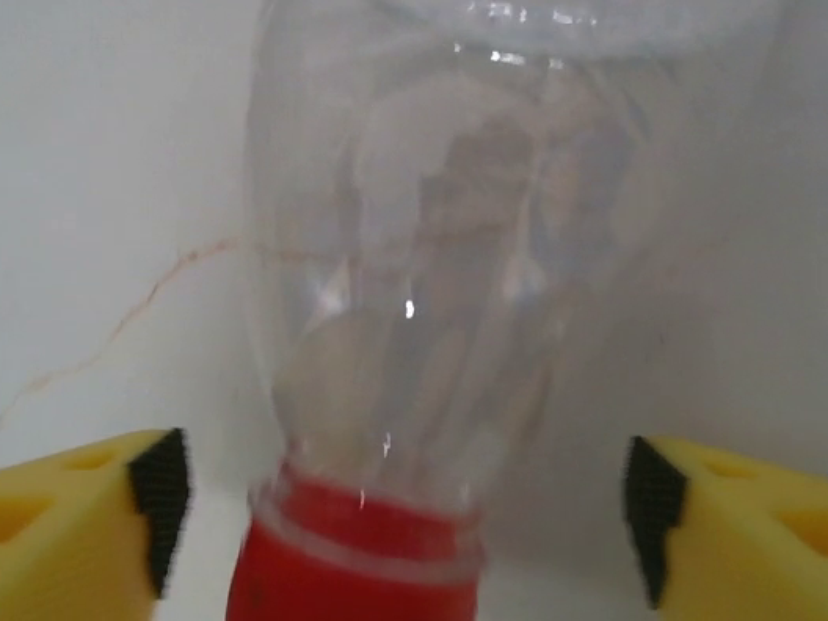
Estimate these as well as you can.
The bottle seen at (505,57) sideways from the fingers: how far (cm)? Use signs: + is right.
+2

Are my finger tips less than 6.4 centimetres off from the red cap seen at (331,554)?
yes

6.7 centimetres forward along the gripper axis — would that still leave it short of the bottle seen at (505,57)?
no

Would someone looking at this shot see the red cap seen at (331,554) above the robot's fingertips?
no

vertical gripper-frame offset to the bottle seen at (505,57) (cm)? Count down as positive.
-5

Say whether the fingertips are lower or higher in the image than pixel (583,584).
higher

